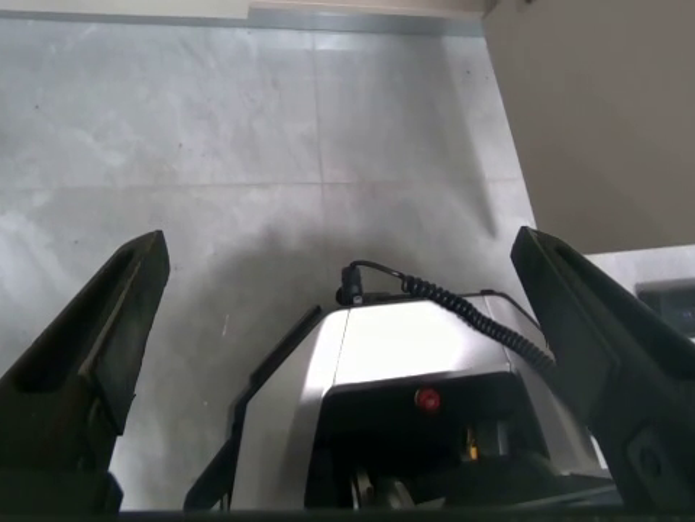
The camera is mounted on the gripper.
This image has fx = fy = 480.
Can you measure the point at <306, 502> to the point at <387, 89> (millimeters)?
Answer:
approx. 673 millimeters
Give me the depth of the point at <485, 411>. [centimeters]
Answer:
approx. 59 centimeters
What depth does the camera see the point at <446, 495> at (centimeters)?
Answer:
approx. 41 centimeters
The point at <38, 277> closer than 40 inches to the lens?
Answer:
yes
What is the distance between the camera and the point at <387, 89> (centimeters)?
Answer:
approx. 85 centimeters
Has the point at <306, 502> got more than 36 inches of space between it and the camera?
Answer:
no
